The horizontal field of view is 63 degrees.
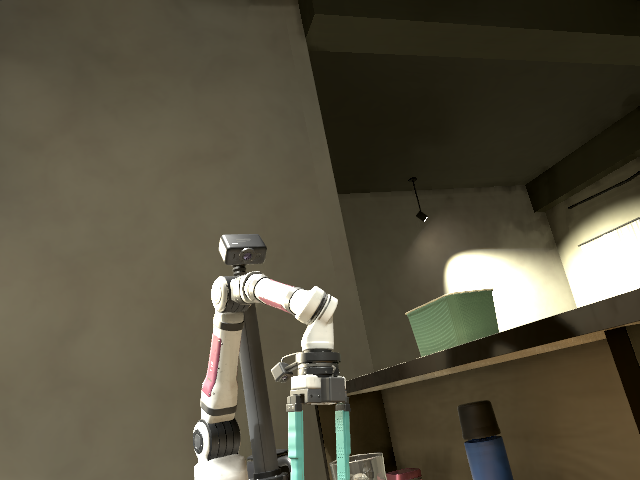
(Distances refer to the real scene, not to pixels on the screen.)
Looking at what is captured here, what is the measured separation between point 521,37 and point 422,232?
323.2 cm

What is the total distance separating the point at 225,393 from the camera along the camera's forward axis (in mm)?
1045

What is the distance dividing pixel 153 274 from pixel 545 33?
290.7 centimetres

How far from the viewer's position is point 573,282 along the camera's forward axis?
671.1cm

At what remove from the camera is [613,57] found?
152.12 inches

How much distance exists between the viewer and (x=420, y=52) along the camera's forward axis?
11.122 ft

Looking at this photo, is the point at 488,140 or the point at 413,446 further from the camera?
the point at 488,140

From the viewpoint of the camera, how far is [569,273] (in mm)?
6763

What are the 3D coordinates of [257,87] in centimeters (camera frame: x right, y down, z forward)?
(-34.1, -83.3, 285.4)

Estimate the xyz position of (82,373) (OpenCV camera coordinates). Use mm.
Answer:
(-968, 544, 2130)

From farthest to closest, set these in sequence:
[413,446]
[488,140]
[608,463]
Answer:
[488,140] → [413,446] → [608,463]

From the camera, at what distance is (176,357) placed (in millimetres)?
2253

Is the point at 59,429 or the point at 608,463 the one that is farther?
the point at 59,429

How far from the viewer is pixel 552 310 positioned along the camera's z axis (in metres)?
6.56

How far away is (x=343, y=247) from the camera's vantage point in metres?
2.66

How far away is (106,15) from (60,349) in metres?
1.74

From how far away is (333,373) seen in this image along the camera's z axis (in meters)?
0.78

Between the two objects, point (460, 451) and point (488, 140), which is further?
point (488, 140)

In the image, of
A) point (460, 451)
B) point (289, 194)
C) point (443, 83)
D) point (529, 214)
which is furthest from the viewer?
point (529, 214)

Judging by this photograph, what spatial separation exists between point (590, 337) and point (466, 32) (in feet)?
9.76

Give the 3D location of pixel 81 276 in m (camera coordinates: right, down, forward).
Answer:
(-1.030, 0.158, 2.259)

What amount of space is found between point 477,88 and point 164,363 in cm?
361.0

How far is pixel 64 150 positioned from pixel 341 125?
2772mm
